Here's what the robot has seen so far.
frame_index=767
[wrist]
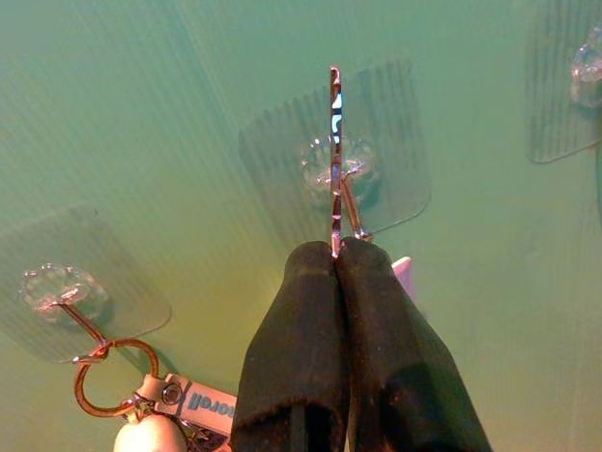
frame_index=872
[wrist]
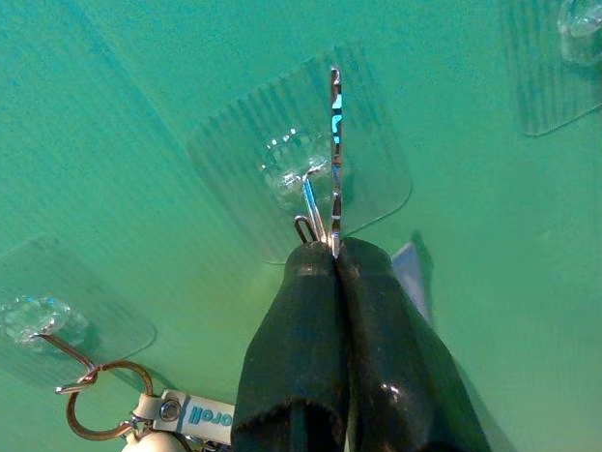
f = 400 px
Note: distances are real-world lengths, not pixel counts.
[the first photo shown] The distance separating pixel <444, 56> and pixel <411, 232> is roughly 2.3 inches.
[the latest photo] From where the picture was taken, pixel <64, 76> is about 3.7 inches away.
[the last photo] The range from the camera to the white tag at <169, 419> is 5.8 inches.
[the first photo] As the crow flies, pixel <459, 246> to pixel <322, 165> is 2.5 inches.
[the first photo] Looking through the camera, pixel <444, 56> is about 4.5 inches away.
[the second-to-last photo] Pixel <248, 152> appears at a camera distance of 4.7 inches.
